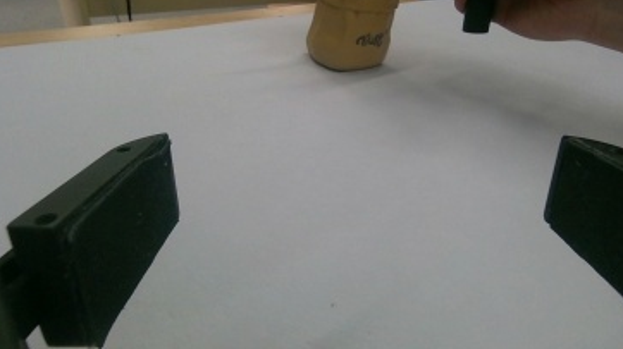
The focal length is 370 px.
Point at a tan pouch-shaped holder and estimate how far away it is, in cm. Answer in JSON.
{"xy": [348, 36], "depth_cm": 34.5}
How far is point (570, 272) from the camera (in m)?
0.20
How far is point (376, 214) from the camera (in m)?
0.21
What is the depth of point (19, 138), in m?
0.22
